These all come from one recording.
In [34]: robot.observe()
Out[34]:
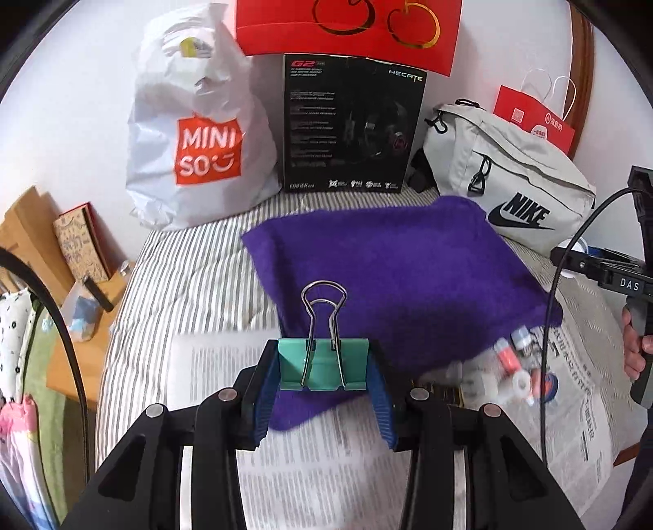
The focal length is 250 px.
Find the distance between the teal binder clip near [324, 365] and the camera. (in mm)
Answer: 108
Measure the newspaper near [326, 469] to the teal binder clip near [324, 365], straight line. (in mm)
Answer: 119
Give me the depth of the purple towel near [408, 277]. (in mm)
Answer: 284
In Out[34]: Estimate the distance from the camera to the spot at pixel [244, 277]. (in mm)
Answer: 281
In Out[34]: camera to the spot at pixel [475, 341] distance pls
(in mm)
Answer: 231
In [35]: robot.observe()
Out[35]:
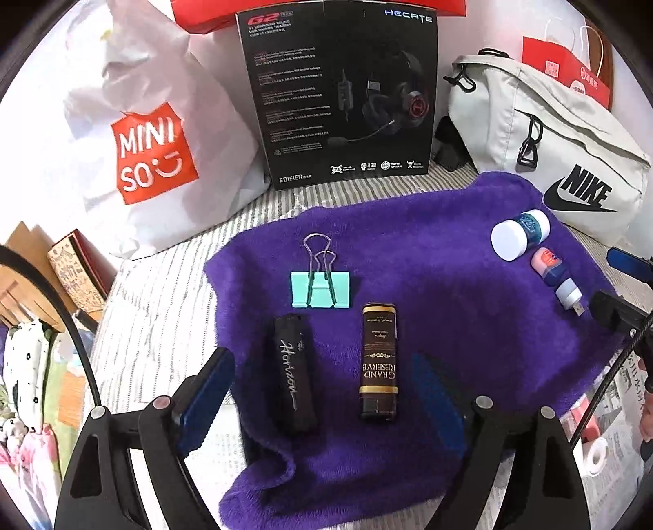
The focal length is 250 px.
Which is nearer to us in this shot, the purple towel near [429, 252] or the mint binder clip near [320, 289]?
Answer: mint binder clip
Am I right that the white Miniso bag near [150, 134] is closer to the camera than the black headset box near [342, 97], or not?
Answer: Yep.
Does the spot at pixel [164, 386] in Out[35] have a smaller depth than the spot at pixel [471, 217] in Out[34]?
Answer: Yep.
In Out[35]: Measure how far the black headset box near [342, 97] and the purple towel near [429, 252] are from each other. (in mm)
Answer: 187
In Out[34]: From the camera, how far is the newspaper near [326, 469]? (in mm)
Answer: 157
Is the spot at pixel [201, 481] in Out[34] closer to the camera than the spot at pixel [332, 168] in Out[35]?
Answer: Yep.
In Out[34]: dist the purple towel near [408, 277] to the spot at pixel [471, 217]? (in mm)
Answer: 175
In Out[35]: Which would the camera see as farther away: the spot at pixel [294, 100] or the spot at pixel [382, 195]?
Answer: spot at pixel [382, 195]
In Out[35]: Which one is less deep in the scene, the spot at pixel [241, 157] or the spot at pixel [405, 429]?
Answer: spot at pixel [405, 429]
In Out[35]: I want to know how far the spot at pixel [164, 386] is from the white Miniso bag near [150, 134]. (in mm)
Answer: 205
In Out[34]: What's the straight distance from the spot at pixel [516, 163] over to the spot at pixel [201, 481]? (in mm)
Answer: 497
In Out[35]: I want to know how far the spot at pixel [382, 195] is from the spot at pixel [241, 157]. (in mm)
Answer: 167
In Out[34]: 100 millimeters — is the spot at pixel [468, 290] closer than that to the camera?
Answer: Nope.
